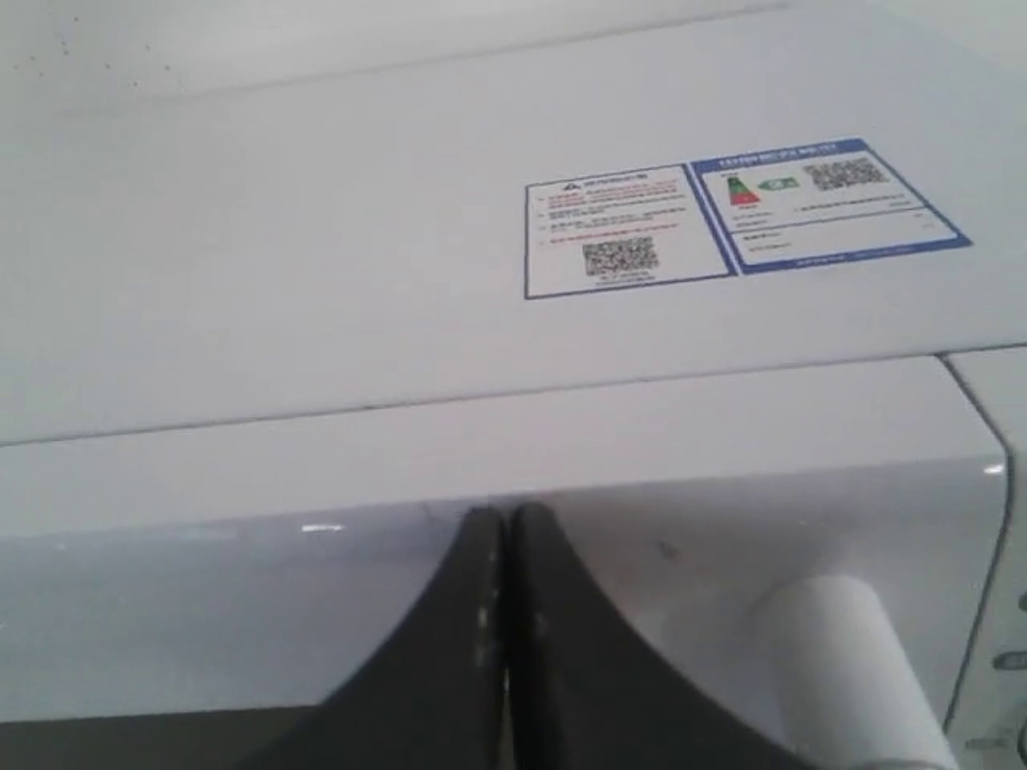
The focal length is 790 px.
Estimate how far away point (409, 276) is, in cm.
18.7
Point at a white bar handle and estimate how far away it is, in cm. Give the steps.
Location: (835, 644)
Edge pixels: (781, 719), (908, 659)
Apparent size = sqrt((908 - 781)**2 + (719 - 659)**2) = 140 px
Actual size ~ 2.0 cm
Distance from the camera = focal length * actual size / apparent size = 790 * 2.0 / 140 = 11.3 cm
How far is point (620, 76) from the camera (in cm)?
30.4
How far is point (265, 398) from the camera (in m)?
0.152
